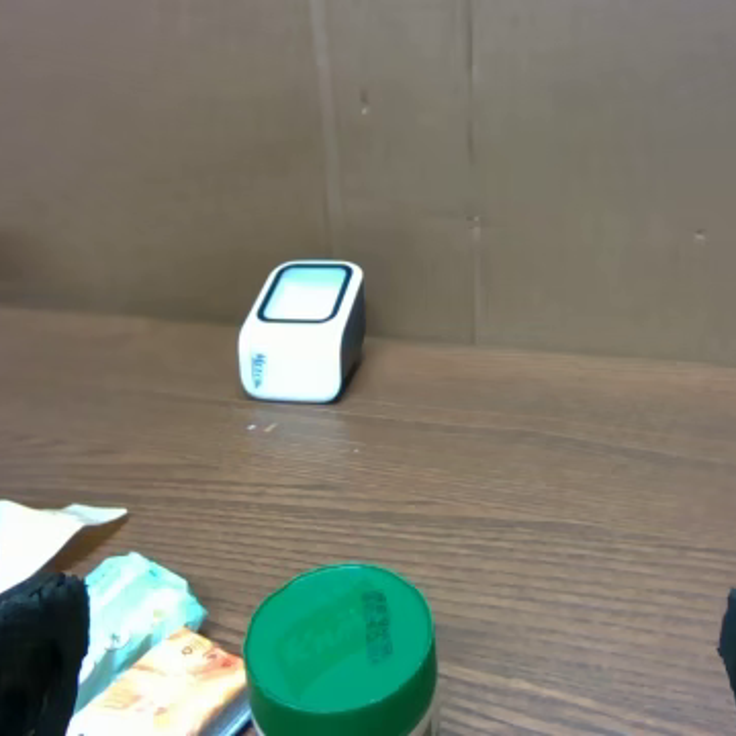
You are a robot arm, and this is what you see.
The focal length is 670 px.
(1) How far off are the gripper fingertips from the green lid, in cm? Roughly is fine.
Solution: 14 centimeters
